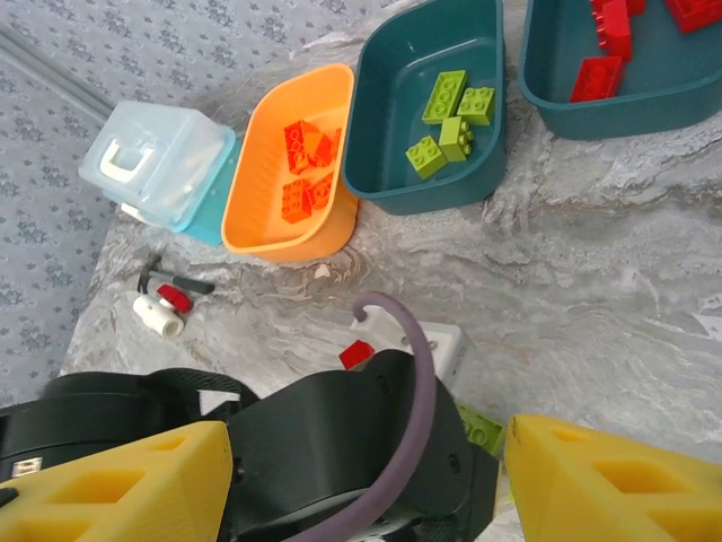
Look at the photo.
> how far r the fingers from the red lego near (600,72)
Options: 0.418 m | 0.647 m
0.418 m
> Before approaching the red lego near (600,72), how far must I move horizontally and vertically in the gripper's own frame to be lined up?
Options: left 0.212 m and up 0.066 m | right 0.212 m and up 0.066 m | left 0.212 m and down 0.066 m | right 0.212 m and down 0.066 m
right 0.212 m and up 0.066 m
